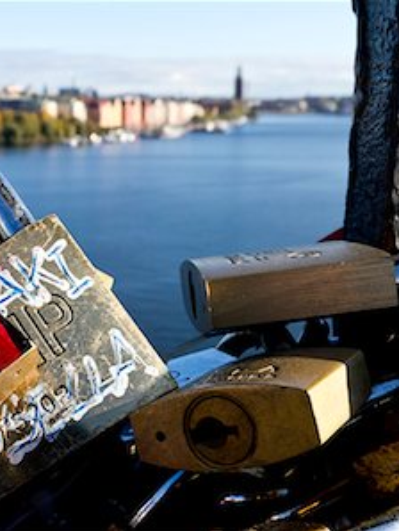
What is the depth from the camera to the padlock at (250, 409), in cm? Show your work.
Opposite edges: (134, 436), (370, 389)
True size across the line of sight ≈ 5.3 cm
Size in the image = √((370 - 134)² + (436 - 389)²) = 241 px
Focal length ≈ 860 px
Depth = focal length × true size / size in the image = 860 × 5.3 / 241 = 18.9 cm
